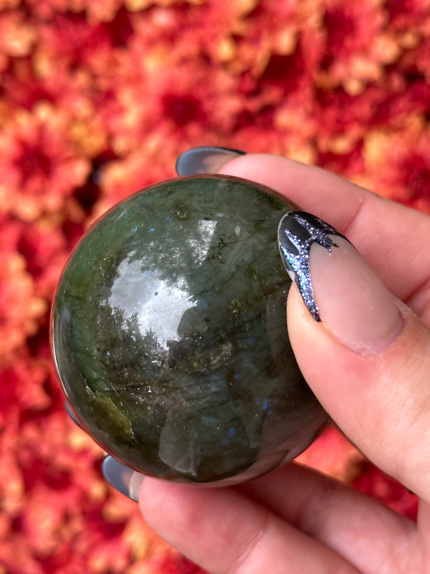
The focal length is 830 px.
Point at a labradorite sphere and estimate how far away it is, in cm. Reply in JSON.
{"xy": [185, 333], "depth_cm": 14.7}
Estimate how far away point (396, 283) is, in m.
0.209
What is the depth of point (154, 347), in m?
0.148
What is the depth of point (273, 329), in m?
0.150
